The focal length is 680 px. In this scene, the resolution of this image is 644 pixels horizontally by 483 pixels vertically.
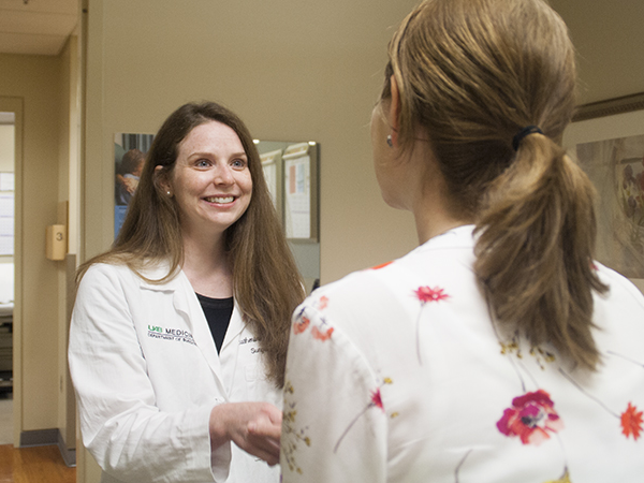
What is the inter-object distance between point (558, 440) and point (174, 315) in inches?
42.4

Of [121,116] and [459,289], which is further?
[121,116]

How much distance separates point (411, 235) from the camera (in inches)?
125

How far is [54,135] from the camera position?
16.4 feet

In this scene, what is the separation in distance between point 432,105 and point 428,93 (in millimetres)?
13

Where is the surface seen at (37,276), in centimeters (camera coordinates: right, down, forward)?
(-210, 26, 494)

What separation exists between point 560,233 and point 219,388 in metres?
1.03

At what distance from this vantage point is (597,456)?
648 mm

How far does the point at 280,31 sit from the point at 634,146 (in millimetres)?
1560

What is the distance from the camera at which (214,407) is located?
129cm

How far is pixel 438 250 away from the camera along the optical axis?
70cm

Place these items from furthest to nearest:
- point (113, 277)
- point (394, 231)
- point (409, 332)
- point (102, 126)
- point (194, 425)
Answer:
point (394, 231), point (102, 126), point (113, 277), point (194, 425), point (409, 332)

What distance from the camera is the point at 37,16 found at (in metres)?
4.16

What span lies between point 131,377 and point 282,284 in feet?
1.56

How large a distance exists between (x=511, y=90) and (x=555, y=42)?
3.1 inches

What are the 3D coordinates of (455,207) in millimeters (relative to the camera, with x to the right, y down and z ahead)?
(151, -38, 770)

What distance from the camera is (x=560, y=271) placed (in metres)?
0.67

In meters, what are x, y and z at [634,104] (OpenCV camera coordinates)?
(1.29, -0.56, 2.83)

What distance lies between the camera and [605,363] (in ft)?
2.27

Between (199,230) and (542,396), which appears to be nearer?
(542,396)

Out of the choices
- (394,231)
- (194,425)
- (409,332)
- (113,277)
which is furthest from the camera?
(394,231)

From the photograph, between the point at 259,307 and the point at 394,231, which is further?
the point at 394,231

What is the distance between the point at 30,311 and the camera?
16.1 ft
